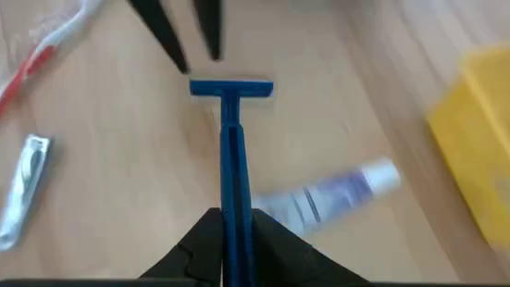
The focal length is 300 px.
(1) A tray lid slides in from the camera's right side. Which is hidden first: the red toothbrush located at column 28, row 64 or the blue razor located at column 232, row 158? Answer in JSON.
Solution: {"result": "the blue razor"}
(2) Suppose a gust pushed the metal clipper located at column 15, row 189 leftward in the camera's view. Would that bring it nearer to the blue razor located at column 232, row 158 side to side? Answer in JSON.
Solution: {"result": "no"}
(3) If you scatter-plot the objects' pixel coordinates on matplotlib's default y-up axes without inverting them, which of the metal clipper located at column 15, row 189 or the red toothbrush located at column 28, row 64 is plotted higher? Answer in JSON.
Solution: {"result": "the metal clipper"}
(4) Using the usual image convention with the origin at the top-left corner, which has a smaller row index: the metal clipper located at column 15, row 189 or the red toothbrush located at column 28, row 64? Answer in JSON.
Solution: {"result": "the red toothbrush"}
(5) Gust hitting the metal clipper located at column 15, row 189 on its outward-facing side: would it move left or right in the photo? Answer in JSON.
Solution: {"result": "right"}
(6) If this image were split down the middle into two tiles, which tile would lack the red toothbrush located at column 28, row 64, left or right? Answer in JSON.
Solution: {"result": "right"}
